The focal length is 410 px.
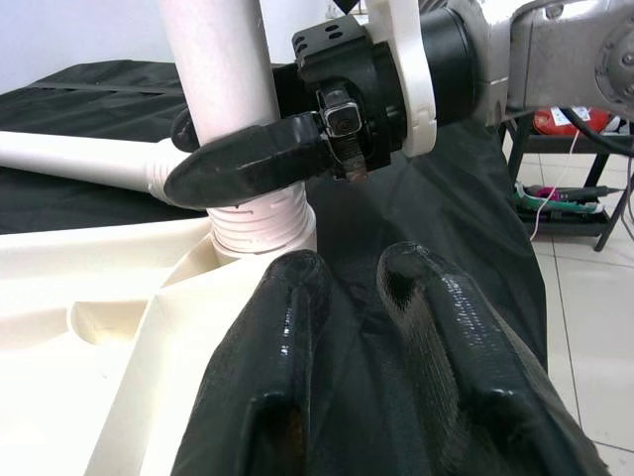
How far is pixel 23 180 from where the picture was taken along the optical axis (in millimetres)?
324

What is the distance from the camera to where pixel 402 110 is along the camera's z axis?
15.0cm

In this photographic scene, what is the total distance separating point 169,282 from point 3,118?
45.6 cm

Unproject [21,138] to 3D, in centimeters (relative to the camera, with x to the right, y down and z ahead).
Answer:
(-23.7, -7.2, 31.5)

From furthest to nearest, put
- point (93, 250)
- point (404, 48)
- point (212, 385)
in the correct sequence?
point (93, 250), point (404, 48), point (212, 385)

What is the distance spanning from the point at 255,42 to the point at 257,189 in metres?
0.053

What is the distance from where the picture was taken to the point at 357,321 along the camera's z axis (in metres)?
0.200

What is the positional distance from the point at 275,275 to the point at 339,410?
105 mm

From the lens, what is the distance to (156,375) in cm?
15.3

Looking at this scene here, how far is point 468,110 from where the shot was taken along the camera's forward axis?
16.7 centimetres

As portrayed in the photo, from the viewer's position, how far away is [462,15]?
155mm

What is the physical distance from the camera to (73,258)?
0.211 metres

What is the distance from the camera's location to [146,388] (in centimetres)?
14.6

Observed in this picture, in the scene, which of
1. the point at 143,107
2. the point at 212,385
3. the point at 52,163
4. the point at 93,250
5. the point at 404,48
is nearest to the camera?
the point at 212,385

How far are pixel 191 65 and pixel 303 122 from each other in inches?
1.76

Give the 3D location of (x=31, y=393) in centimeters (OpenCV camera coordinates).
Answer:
(-12.3, 6.9, 16.9)

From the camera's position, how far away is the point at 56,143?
305 millimetres

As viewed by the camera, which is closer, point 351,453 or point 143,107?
point 351,453

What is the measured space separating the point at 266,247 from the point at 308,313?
105mm

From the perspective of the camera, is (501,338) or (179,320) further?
(179,320)

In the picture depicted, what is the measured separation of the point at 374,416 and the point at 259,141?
11.8cm

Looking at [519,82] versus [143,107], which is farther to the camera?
[143,107]

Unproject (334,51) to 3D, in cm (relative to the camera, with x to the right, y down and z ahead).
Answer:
(0.4, -6.5, 14.6)
